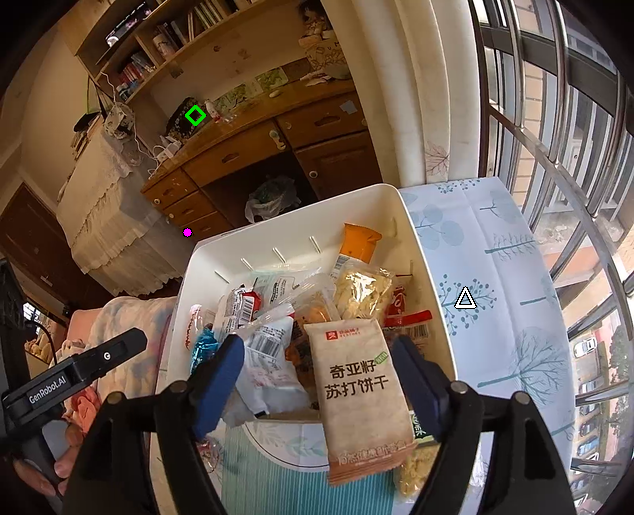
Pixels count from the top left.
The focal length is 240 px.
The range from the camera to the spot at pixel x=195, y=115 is 103.7 cm.
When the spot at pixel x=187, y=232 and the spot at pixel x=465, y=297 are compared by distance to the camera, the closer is the spot at pixel x=465, y=297.
